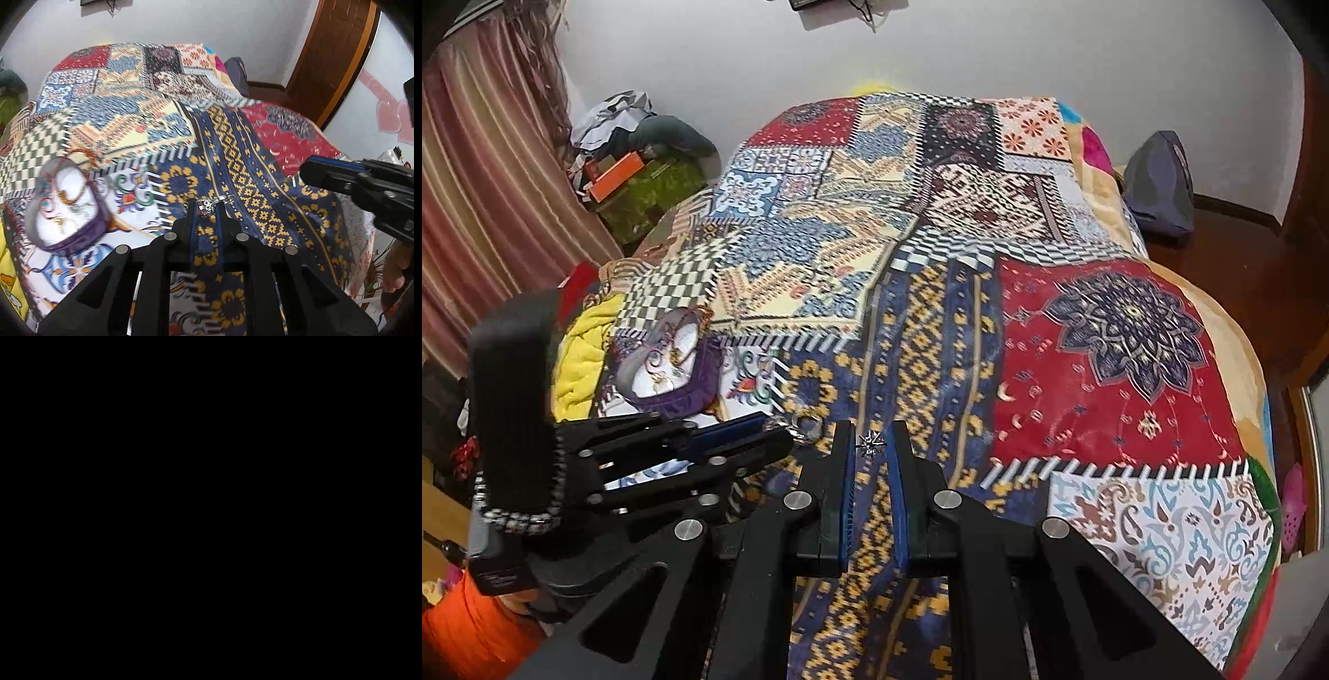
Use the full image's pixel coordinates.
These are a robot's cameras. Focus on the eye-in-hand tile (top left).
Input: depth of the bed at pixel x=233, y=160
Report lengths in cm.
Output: 20.0 cm
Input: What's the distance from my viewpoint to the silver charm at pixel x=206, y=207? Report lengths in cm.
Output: 12.9 cm
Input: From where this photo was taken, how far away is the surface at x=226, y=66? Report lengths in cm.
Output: 129.5 cm
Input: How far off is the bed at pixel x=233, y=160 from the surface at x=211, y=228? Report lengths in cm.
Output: 8.9 cm
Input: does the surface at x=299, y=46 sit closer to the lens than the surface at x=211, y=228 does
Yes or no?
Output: no
